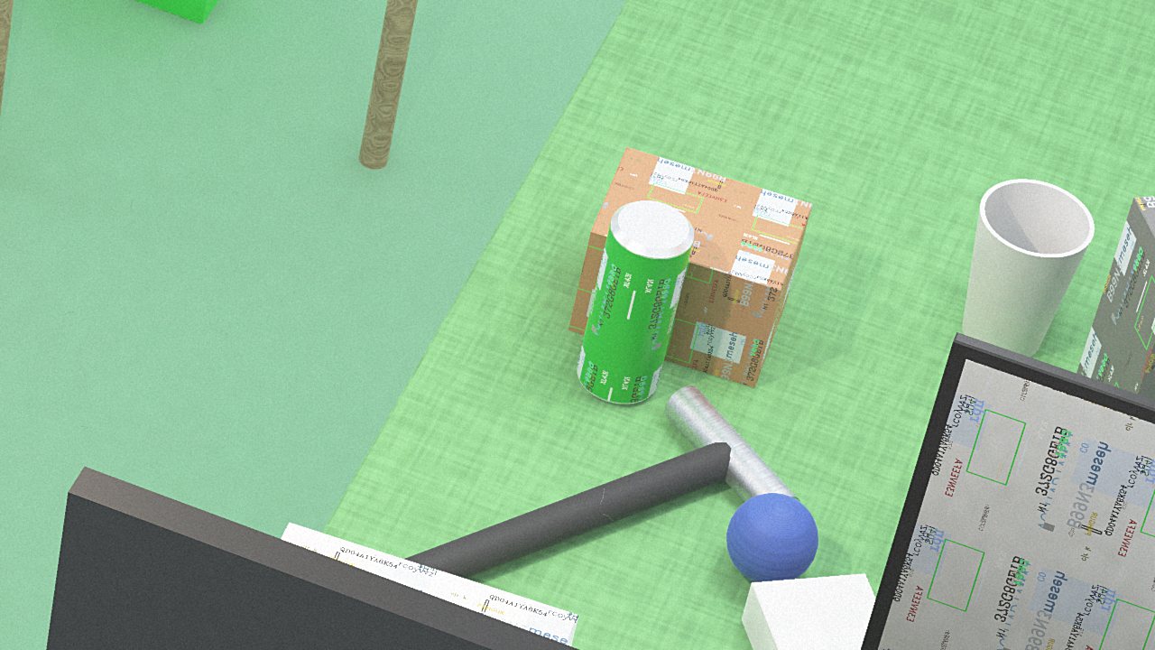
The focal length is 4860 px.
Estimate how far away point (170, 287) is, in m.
4.462
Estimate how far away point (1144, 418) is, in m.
2.442
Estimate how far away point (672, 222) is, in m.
3.035
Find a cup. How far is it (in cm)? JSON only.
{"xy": [1023, 262], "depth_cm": 312.6}
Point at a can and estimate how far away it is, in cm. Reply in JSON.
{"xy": [634, 301], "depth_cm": 303.9}
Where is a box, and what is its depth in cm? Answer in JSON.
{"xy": [720, 264], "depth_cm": 308.6}
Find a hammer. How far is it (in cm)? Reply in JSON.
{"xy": [620, 494], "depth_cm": 300.7}
